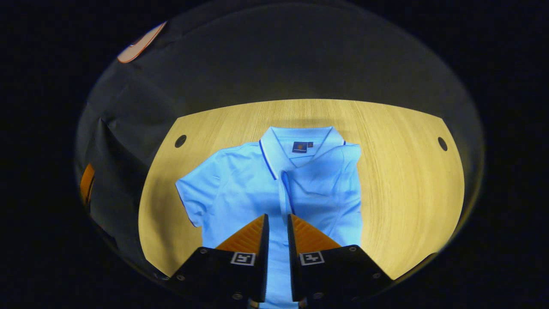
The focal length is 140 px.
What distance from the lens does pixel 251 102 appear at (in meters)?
0.381

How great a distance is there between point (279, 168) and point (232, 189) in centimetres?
10.1

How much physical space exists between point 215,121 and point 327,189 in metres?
0.366

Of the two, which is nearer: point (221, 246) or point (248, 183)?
point (221, 246)

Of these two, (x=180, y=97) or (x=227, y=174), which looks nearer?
(x=227, y=174)

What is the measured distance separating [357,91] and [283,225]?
38.4 cm

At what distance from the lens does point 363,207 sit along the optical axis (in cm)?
18.4

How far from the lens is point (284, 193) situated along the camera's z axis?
0.674ft

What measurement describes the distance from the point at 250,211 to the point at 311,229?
0.446 ft

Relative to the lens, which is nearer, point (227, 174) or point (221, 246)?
point (221, 246)

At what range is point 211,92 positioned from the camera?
324mm

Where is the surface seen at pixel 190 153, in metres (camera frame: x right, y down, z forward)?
(-0.236, -0.014, 0.329)

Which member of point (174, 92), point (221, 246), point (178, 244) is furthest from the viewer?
point (174, 92)

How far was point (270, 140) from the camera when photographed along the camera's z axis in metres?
0.287

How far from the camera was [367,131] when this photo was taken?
0.259 metres

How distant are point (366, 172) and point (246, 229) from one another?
228mm

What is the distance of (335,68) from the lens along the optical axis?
213 mm

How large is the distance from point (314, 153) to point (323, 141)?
0.034 m

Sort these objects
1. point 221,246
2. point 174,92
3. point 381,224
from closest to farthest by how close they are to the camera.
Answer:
point 221,246
point 381,224
point 174,92

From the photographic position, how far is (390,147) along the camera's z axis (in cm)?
22.6

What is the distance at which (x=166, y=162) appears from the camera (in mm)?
339

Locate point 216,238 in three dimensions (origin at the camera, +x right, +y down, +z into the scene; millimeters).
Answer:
(-110, 170, 196)

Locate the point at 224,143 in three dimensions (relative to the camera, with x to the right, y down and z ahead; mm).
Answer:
(-125, -39, 318)
